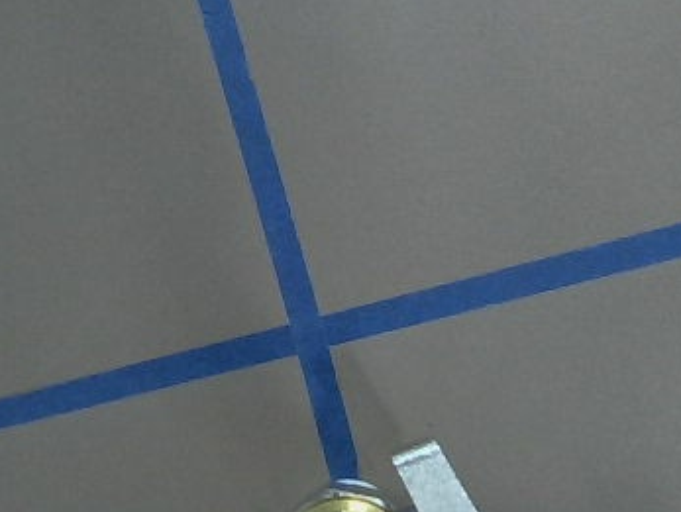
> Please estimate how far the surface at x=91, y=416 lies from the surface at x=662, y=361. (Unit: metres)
Best guess: 0.18 m.
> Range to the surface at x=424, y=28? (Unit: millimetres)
It's 285 mm away.
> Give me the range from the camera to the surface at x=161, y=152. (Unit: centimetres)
The camera is 29 cm from the surface at x=161, y=152.
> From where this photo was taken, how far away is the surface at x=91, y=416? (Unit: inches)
11 in, roughly.
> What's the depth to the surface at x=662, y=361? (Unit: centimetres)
Somewhere near 28 cm.
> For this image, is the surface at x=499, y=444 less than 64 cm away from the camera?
Yes.
